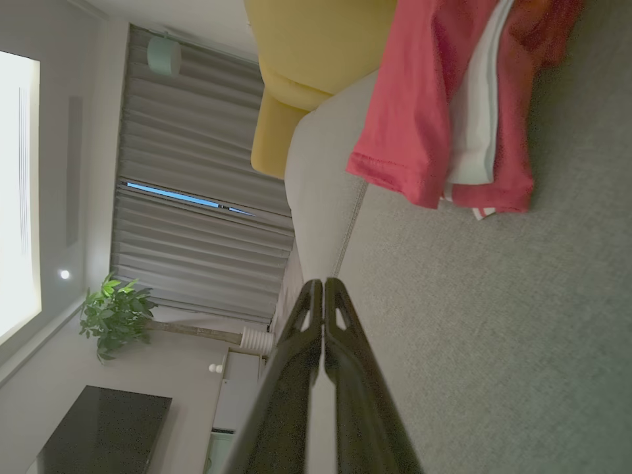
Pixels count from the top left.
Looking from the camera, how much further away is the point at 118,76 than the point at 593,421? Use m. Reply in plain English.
About 3.05 meters further away.
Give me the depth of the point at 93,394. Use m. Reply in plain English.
Looks like 2.54 meters.
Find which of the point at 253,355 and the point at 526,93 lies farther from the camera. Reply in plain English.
Probably the point at 253,355.
